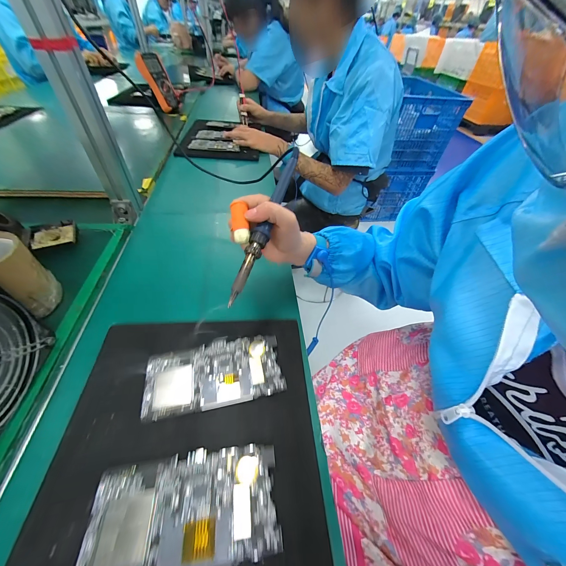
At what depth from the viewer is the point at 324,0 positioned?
21.51 inches

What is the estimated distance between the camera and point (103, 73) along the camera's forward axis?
4.819 ft

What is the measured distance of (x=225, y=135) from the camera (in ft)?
2.607

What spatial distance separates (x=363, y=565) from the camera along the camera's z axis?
278 millimetres

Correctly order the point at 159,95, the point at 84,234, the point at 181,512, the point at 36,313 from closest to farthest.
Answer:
the point at 181,512 → the point at 36,313 → the point at 84,234 → the point at 159,95

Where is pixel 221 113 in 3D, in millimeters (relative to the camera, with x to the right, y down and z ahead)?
(-308, -854, 1218)

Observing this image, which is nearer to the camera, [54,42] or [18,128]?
[54,42]

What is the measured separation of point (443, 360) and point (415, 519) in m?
0.188

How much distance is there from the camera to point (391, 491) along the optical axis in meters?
0.294

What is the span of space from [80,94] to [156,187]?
24.7 centimetres

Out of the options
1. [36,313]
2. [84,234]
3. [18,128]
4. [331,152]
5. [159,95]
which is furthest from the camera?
[18,128]

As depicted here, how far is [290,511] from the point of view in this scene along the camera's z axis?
216mm

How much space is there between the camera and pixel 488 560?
9.06 inches

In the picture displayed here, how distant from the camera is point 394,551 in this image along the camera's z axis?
28.0 cm

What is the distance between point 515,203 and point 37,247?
23.86 inches

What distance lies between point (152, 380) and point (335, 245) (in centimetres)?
29.3

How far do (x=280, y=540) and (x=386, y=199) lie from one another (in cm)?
180.8

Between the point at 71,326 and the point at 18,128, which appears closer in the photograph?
the point at 71,326

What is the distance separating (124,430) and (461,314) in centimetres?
35.4

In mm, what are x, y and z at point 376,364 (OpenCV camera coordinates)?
(154, 134, 397)

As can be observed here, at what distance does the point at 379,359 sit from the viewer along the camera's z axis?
1.314 feet

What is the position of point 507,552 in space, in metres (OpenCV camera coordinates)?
(0.208, 0.250, 0.224)

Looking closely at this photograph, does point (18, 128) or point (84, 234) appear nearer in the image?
point (84, 234)
